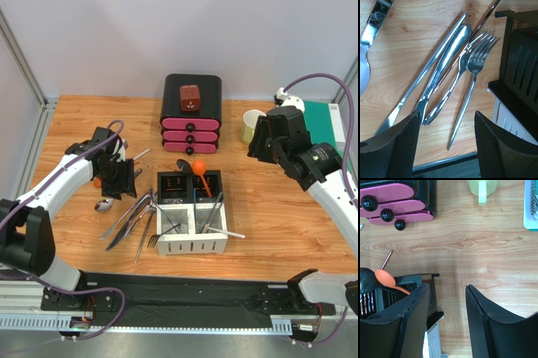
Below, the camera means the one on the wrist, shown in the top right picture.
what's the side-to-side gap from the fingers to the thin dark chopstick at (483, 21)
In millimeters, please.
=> Right by 43 mm.
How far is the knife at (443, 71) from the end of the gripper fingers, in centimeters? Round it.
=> About 9 cm.
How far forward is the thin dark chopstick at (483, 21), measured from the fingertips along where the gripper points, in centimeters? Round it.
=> About 11 cm.
